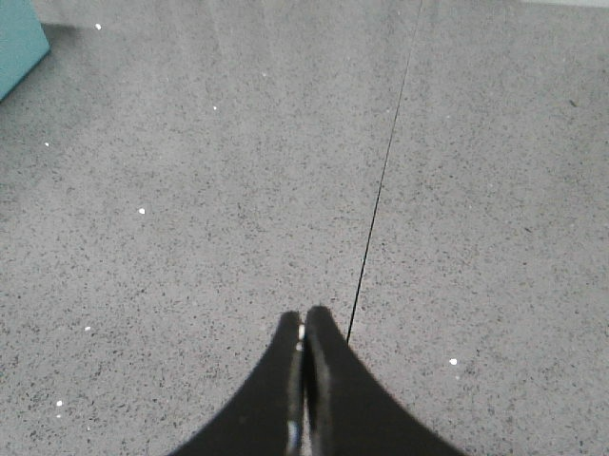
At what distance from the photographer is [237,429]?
67 mm

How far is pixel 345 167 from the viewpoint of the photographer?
439mm

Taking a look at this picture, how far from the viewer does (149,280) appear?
0.378 m

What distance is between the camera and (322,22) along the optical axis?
0.589 m

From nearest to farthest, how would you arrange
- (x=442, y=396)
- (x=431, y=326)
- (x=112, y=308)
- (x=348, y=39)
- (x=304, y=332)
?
(x=304, y=332), (x=442, y=396), (x=431, y=326), (x=112, y=308), (x=348, y=39)

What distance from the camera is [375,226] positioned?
39.6 centimetres

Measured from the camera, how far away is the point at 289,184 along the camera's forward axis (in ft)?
1.412

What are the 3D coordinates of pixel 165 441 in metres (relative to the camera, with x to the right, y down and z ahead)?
(-0.088, 0.144, 0.304)

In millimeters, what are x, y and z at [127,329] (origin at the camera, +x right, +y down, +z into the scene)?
(-131, 84, 354)

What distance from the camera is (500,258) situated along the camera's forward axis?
0.369 m

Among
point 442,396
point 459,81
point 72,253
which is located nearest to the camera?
point 442,396

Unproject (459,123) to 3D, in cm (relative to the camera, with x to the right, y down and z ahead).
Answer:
(15.5, -9.2, 46.5)

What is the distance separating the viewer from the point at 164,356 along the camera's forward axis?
13.34 inches

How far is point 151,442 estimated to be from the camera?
30.4 cm

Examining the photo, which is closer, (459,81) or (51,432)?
(51,432)

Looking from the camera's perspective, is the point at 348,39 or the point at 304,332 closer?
the point at 304,332

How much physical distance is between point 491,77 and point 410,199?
19.4 cm

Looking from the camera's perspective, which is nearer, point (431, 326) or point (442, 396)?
point (442, 396)

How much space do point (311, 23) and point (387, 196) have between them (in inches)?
11.44

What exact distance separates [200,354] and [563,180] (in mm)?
337

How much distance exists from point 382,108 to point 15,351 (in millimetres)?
387

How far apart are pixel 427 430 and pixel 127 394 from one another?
0.307 metres

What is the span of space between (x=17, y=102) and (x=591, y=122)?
0.602 meters
